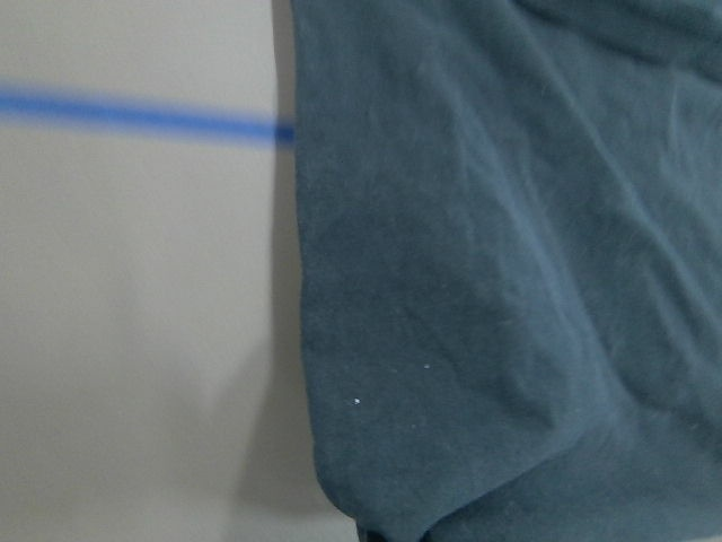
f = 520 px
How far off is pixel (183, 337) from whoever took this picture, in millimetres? approximately 177 mm
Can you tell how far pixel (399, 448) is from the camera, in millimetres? approximately 181 mm
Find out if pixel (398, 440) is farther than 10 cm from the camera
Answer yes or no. yes
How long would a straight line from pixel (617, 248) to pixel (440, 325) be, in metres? approximately 0.114 m
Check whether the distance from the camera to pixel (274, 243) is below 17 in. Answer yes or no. yes
